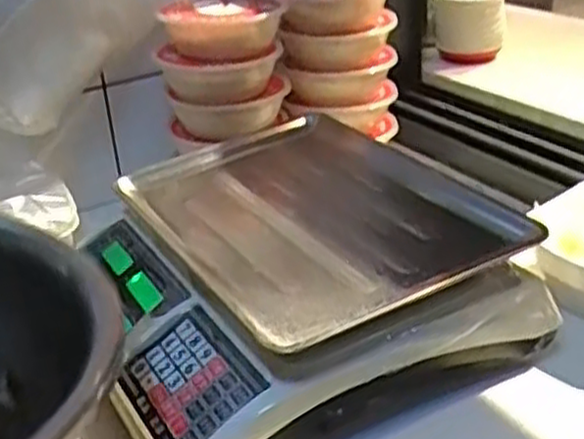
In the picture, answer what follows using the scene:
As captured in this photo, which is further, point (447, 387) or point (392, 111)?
point (392, 111)

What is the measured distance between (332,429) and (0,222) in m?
0.298

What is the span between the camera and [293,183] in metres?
0.910

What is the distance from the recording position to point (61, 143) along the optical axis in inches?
38.18

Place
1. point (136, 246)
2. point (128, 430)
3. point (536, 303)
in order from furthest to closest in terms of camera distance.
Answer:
point (136, 246) > point (536, 303) > point (128, 430)

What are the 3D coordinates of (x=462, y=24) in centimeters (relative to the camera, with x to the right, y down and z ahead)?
(24.1, -27.6, 112.1)

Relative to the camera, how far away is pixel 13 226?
1.973 feet

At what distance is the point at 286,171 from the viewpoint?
87.7 centimetres

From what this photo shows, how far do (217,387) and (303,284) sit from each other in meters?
0.099

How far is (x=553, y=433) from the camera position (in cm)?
58.5

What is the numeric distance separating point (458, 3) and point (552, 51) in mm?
156

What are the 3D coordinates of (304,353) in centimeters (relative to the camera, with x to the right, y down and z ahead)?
(0.8, 8.9, 52.9)

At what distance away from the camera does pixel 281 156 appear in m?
0.848

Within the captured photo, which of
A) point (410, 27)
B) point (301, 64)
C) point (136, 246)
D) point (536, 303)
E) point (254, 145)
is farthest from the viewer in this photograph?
point (410, 27)

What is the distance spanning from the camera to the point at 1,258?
2.015ft

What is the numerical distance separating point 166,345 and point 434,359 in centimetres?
20.2

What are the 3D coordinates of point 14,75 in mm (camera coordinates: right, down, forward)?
(-289, -150, 804)

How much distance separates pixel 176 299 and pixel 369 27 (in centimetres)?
47.8

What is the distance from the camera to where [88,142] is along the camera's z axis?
1.032m

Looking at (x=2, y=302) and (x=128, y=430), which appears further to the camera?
(x=2, y=302)

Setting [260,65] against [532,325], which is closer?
[532,325]

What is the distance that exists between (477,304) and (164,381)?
23.8 cm

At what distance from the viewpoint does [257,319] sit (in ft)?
1.755
